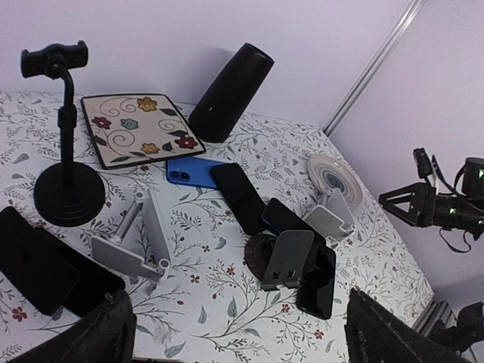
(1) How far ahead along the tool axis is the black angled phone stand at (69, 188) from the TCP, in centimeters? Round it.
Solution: 21
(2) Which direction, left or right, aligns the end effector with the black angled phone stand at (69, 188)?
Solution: left
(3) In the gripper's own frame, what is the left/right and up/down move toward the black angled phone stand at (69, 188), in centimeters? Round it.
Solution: left by 24, then down by 6
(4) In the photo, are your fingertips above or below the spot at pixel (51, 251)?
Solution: below
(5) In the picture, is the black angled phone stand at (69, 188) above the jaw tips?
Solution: yes
